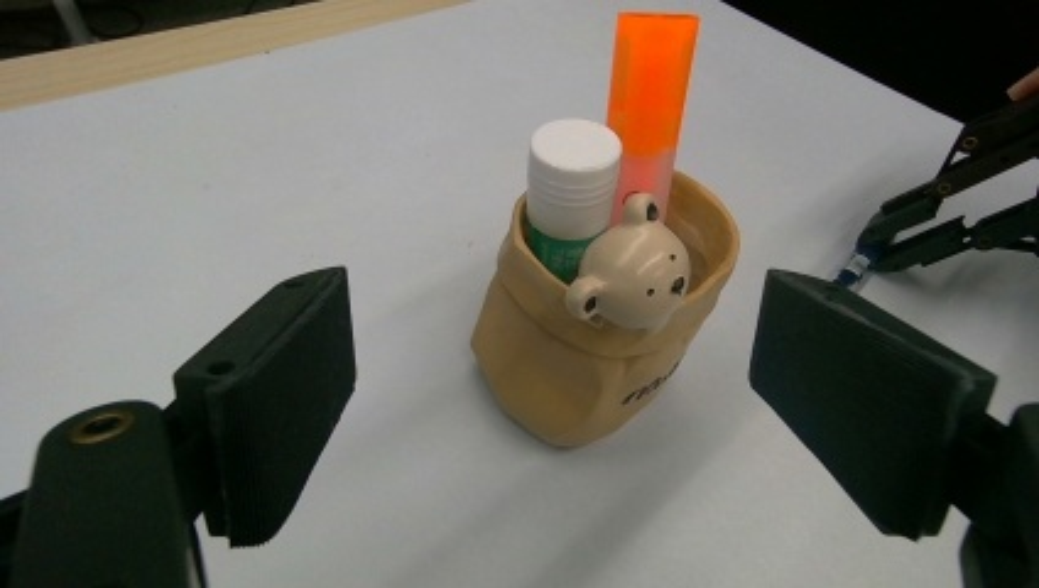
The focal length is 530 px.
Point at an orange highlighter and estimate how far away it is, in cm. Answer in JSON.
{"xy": [655, 42], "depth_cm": 15.4}
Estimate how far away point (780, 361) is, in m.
0.096
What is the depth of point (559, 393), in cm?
17.3
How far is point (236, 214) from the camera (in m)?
0.255
